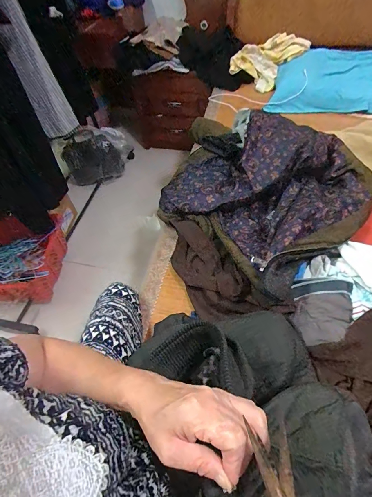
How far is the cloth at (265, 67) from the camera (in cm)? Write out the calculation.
Edges: (302, 38), (256, 90)
Physical size ≈ 34.4 cm
Size in pixels = √((302 − 256)² + (90 − 38)²) = 69 px
Focal length ≈ 290 px
Distance from the camera = focal length × physical size / size in pixels = 290 × 34.4 / 69 = 144.6 cm
